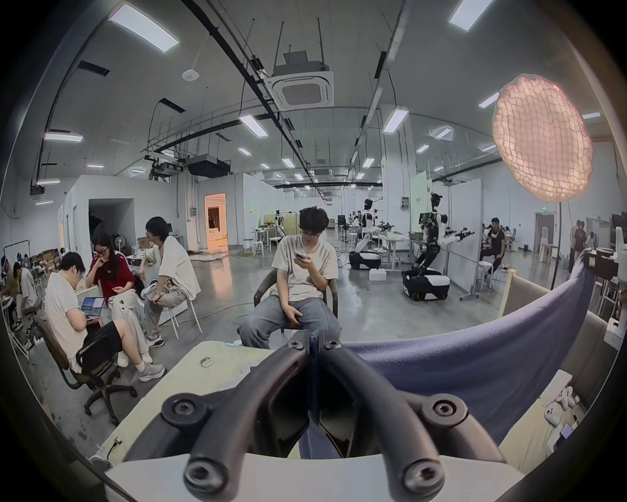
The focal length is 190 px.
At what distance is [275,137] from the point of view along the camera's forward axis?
5.862 meters

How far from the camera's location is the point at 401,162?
5.085 meters

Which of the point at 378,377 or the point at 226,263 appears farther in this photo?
the point at 226,263

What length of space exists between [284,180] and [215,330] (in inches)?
272.12

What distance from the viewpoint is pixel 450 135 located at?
191.24 inches

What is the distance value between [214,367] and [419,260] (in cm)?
275.8

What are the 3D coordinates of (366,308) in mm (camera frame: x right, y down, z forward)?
(695, 756, 2330)

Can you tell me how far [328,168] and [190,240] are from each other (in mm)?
6368

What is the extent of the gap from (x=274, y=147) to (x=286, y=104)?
421.4 centimetres

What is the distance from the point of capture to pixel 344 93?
13.293 feet

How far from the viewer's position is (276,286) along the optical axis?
4.616ft

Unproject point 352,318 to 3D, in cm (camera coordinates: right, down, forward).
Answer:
(47.0, 80.9, 211.5)

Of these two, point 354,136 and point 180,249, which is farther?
point 354,136

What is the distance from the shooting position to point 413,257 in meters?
4.471

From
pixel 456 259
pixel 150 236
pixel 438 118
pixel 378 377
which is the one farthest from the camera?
pixel 438 118

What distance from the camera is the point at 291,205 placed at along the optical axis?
7.641 m

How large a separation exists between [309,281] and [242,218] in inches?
235.90

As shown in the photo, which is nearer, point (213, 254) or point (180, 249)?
point (180, 249)

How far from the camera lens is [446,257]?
2988 mm

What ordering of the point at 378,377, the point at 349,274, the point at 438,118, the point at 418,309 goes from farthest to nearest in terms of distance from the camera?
the point at 438,118 > the point at 349,274 > the point at 418,309 > the point at 378,377

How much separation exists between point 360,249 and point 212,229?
5917 millimetres

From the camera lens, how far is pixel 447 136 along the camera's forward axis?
194.41 inches

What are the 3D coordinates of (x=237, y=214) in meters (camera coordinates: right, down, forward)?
(-2.880, -1.402, 6.561)
